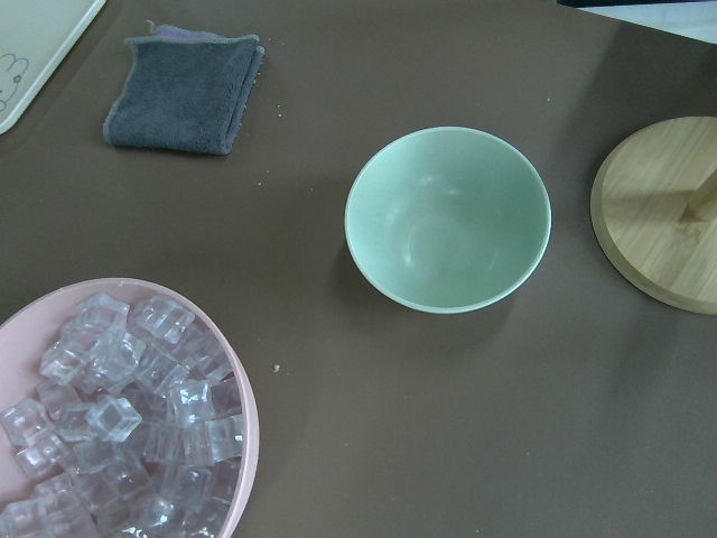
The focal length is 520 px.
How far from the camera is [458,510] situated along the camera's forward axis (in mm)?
335

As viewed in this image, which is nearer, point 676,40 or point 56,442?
point 56,442

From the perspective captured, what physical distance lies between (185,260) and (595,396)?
0.33 meters

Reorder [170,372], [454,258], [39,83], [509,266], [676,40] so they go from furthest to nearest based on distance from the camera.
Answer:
[39,83], [676,40], [454,258], [509,266], [170,372]

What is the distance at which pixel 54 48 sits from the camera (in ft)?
1.74

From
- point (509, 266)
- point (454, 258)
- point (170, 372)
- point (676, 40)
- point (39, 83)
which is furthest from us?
point (39, 83)

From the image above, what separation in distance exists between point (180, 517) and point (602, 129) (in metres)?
0.40

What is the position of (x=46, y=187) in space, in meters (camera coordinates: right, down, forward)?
(-0.288, -0.073, 0.475)

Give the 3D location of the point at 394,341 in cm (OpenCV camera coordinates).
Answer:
(2.6, 5.4, 37.8)

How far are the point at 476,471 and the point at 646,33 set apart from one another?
0.38 meters

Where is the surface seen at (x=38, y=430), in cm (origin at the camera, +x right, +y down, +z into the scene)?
(-21.5, 10.9, 34.5)

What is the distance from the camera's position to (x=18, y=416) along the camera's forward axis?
34.2 centimetres

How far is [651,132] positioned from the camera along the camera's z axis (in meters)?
0.39

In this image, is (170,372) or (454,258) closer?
(170,372)

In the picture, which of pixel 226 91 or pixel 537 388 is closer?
pixel 537 388

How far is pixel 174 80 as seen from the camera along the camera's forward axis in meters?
0.48

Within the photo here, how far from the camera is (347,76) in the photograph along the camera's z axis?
462 mm

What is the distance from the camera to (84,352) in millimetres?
336

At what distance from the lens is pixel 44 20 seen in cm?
54.7

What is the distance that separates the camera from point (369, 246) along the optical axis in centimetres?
36.6

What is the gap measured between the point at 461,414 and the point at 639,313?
142 millimetres

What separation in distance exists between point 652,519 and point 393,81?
1.236 feet

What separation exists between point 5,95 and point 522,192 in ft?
1.68
